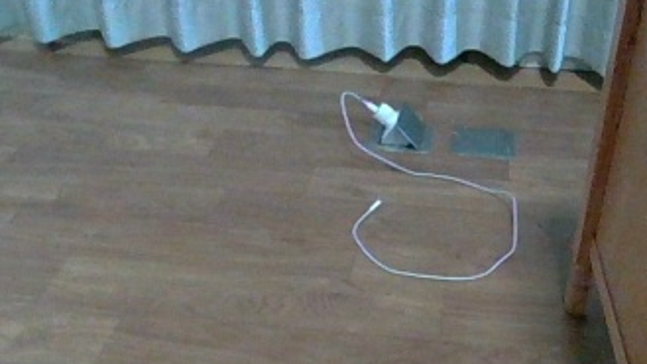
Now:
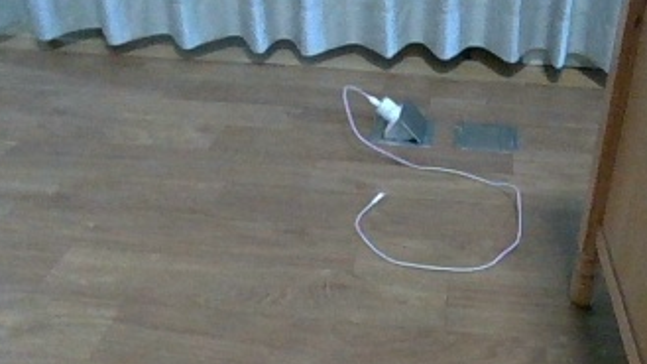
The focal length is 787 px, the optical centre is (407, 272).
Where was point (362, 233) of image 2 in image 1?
[360, 241]
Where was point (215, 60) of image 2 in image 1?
[213, 62]
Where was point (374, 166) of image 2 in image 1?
[371, 172]
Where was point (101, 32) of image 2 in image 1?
[99, 34]
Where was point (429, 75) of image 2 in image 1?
[426, 79]
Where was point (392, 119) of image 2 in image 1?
[389, 124]
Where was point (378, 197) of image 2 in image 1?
[376, 204]
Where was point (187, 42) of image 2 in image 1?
[186, 44]
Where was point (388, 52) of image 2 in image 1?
[385, 55]
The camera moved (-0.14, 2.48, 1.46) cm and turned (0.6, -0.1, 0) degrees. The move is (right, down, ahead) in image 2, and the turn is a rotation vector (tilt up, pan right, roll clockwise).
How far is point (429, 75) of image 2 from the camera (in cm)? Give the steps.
Same point in image 1: (426, 79)
Lens distortion: small
Without the rotation = (426, 79) rotated by (-0.6, 0.1, 0) degrees = (427, 88)
Parallax in y = 88 − 75 = 13 px
Pixels from centre = 88 − 272 = -184 px
Depth = (focal length × move down − pixels from centre × move ahead) ÷ parallax = (787 × 2.48 − (-184) × 1.46) ÷ 13 = (1951.76 − (-268.64)) ÷ 13 = 2220.4 ÷ 13 = 170.8 cm
